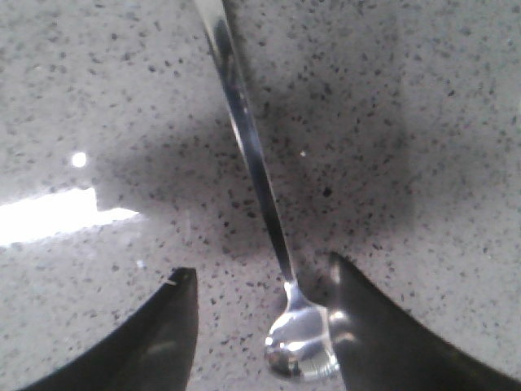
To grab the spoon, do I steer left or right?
Right

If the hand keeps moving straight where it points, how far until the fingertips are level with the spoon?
Approximately 3.0 cm

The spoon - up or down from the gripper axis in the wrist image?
Down

